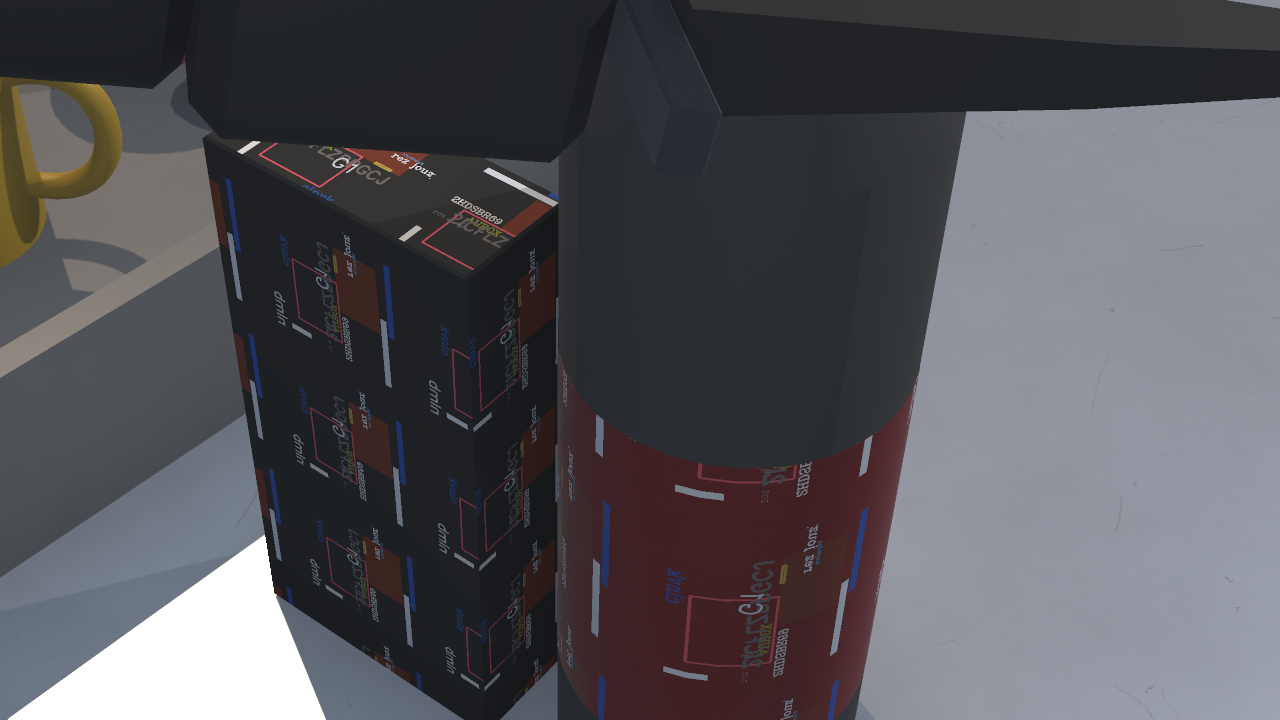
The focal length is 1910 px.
What distance is the mug at pixel [39, 186] from the camera at, in centimeters? Use a full sentence.
Answer: The distance from the camera to the mug at pixel [39, 186] is 69.9 cm.
Which one is farther, camera-wise: the box at pixel [402, 402] or point [643, 110]? Use a full sentence.
Answer: Of the box at pixel [402, 402] and point [643, 110], the camera is farther from the box at pixel [402, 402].
In the actual world, the box at pixel [402, 402] is how far from the mug at pixel [39, 186], in centimeters? Use a full sentence.
Answer: The distance separating the box at pixel [402, 402] and the mug at pixel [39, 186] is roughly 27.6 cm.
distance point [550, 661] and point [303, 517]
Report lengths in centimeters. Tell me briefly.
Answer: The distance from point [550, 661] to point [303, 517] is 8.7 cm.
is the camera less than 40 cm away from point [225, 387]
Yes or no?
Answer: no
What's the 3D distance point [225, 387] to point [643, 110], in centimeters? Use a full sentence.
Answer: Taking depth into account, point [225, 387] and point [643, 110] are 45.1 cm apart.
Let me know the depth of point [550, 661]. Report lengths in centimeters. Answer in a sentence.
Answer: The distance between the camera and point [550, 661] comes out to 57.8 cm.
